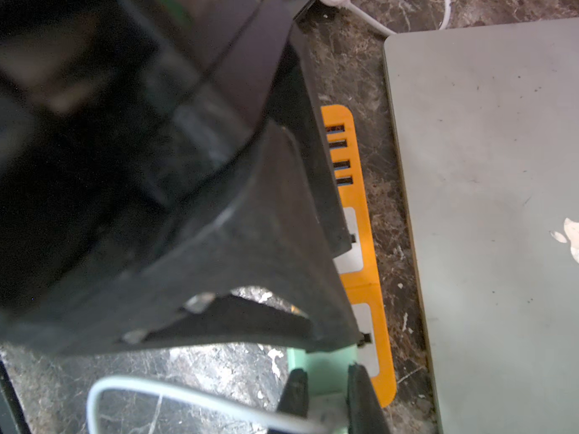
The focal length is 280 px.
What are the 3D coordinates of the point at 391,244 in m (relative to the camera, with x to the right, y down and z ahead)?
(0.068, 0.017, 0.178)

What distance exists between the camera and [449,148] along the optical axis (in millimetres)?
172

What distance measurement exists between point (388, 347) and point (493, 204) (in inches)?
4.19

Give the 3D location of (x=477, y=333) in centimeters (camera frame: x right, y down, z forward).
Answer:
(10.8, 6.3, 14.8)

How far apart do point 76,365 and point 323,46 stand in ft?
0.855

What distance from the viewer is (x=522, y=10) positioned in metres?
0.201

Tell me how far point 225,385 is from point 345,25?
25.2 centimetres

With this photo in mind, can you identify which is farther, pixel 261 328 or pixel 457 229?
pixel 457 229

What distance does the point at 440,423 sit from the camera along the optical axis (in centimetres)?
14.3

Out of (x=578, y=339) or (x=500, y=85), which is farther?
(x=500, y=85)

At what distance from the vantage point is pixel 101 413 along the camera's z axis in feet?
0.600

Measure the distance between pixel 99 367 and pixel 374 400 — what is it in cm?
18.4

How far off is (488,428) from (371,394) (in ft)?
0.399

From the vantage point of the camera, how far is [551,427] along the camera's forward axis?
0.132 metres

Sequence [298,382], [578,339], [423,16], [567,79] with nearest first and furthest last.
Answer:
[298,382]
[578,339]
[567,79]
[423,16]

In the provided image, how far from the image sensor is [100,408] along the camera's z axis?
183 mm

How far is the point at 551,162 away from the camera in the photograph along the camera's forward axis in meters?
0.161

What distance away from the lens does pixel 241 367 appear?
0.176 meters

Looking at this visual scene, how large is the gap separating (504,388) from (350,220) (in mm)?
123

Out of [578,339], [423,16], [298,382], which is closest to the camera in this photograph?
[298,382]

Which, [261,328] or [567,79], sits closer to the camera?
[261,328]

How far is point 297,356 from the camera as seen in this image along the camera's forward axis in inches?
3.95

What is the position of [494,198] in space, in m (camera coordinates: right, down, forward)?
(0.130, -0.011, 0.161)
